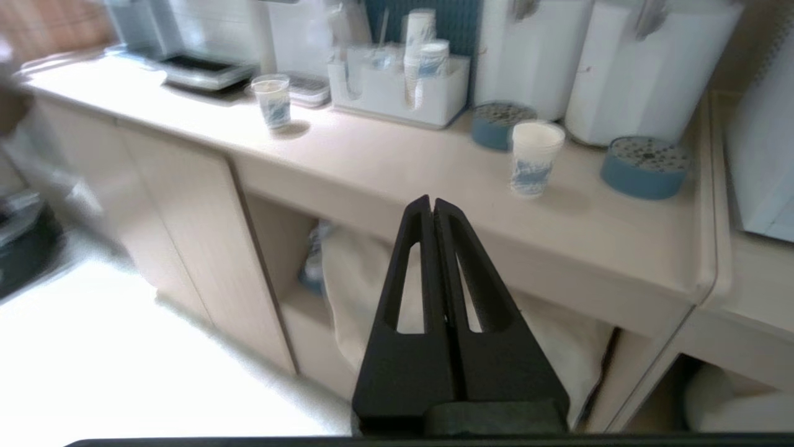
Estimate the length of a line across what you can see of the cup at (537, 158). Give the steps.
Physical span ≈ 11.5 cm
Edges: (536, 197), (538, 121)
Span in pixels = sqrt((538 - 536)^2 + (197 - 121)^2) = 76 px
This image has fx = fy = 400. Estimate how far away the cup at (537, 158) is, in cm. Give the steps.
Distance from the camera = focal length * physical span / span in pixels = 400 * 11.5 / 76 = 60.5 cm
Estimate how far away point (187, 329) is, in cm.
154.5
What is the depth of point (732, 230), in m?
0.556
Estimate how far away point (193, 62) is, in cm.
103.8
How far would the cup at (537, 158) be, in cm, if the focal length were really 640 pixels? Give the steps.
Distance from the camera = focal length * physical span / span in pixels = 640 * 11.5 / 76 = 96.8 cm
